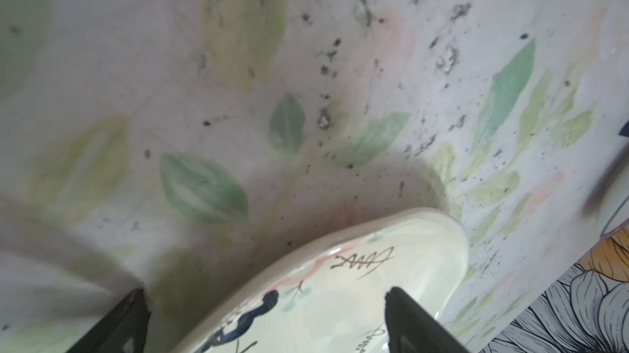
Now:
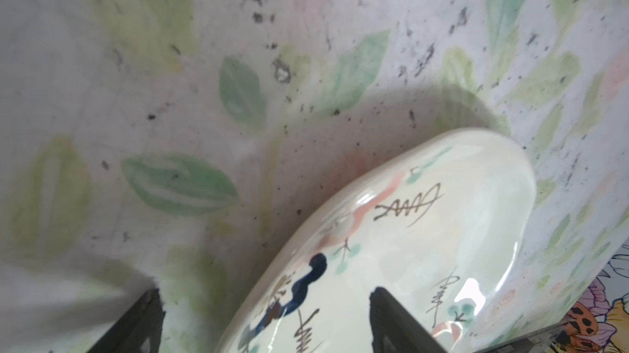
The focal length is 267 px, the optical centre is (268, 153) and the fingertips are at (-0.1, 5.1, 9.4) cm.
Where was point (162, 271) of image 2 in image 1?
[152, 269]
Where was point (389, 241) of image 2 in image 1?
[337, 289]
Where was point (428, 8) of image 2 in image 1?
[442, 106]
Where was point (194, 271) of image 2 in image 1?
[181, 276]
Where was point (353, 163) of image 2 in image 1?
[347, 212]
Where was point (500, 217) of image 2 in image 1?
[435, 288]
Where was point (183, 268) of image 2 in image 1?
[172, 270]
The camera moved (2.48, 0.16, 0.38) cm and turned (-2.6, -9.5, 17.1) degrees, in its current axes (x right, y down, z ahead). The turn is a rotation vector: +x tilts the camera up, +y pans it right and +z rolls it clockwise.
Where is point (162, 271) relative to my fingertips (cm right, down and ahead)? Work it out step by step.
Same point in image 1: (152, 269)
Lens distortion: small
Corrected for the turn = (152, 269) rotated by (2.6, 9.5, -17.1) degrees = (237, 271)
Parallax in x = 237 - 162 = 75 px
Pixels from centre = 237 - 268 = -31 px
Depth = (focal length * move right - pixels from centre * move ahead) / parallax = (267 * 2.48 - (-31) * 0.38) / 75 = (662.16 - (-11.78)) / 75 = 673.94 / 75 = 9.0 cm
Right of the camera ≈ -3.6 cm
Down from the camera ≈ 3.7 cm
Offset = (right, down, depth) - fingertips = (-3.6, 3.7, 9.0) - (-0.1, 5.1, 9.4) = (-3.5, -1.4, -0.4) cm
Is that point where the fingertips would close? maybe
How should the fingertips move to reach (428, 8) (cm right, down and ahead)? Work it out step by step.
Same point in image 1: (442, 106)
Lens distortion: small
Corrected for the turn = (442, 106) rotated by (2.6, 9.5, -17.1) degrees = (488, 23)
Parallax in x = 488 - 428 = 60 px
Pixels from centre = 488 - 268 = 220 px
Depth = (focal length * move right - pixels from centre * move ahead) / parallax = (267 * 2.48 - 220 * 0.38) / 60 = (662.16 - 83.6) / 60 = 578.56 / 60 = 9.6 cm
Right of the camera ≈ 5.8 cm
Down from the camera ≈ -4.9 cm
Offset = (right, down, depth) - fingertips = (5.8, -4.9, 9.6) - (-0.1, 5.1, 9.4) = (5.9, -10.0, 0.2) cm
Is that point where the fingertips would close? no
